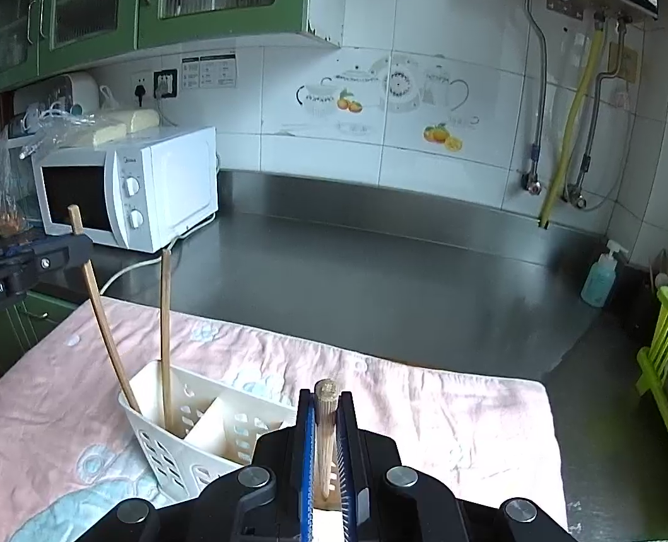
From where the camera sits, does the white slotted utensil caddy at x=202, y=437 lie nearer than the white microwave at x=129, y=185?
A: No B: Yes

B

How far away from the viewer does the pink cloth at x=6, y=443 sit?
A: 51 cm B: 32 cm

B

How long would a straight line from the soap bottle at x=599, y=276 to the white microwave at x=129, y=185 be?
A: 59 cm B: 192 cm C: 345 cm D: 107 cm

D

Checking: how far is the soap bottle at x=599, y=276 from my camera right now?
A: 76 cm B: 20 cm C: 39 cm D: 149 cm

A

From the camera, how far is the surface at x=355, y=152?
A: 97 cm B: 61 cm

A

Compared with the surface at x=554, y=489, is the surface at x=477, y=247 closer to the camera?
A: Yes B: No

B

